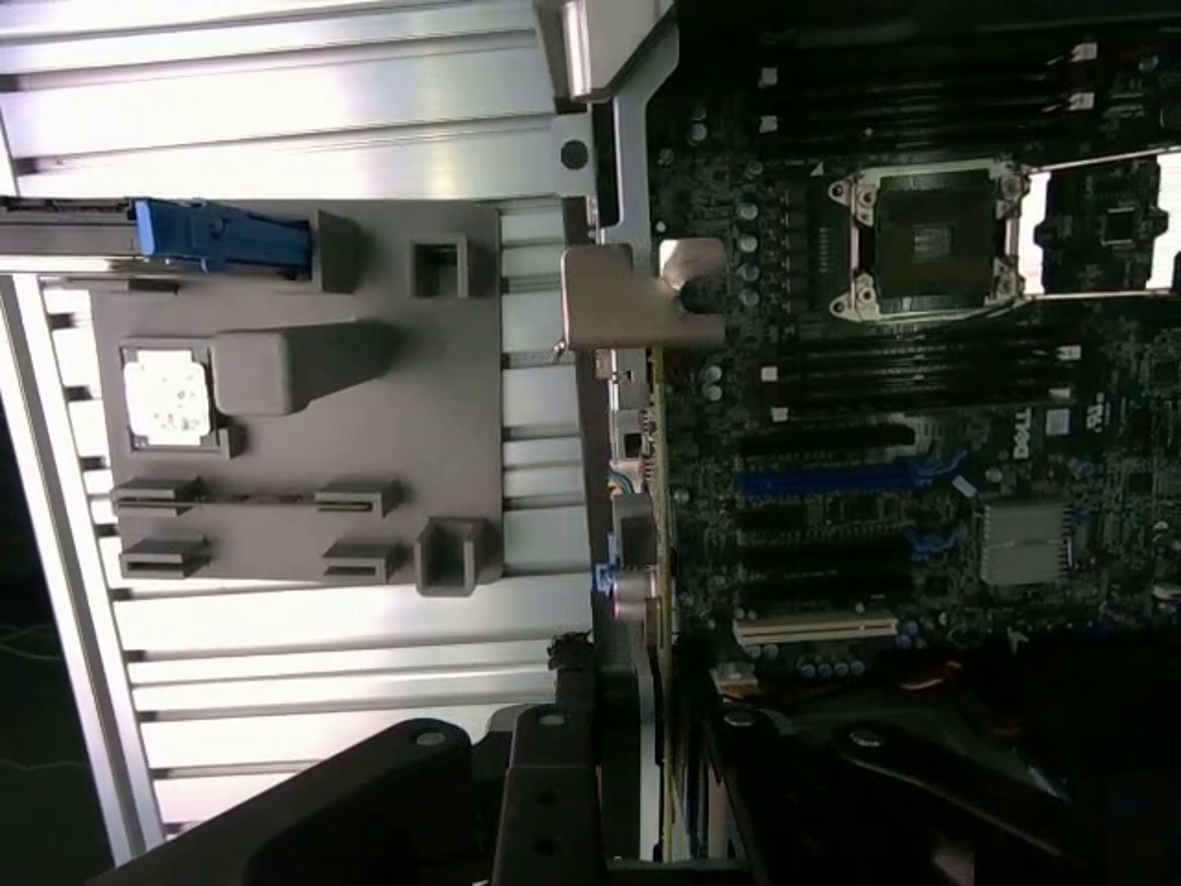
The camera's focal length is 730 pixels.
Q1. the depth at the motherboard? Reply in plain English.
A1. From the viewpoint of this photo, the motherboard is 379mm away.

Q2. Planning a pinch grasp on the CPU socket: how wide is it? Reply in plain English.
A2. The width of the CPU socket is 80mm.

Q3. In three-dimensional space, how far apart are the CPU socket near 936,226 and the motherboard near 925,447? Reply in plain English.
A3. The CPU socket near 936,226 and the motherboard near 925,447 sit about 111mm from each other.

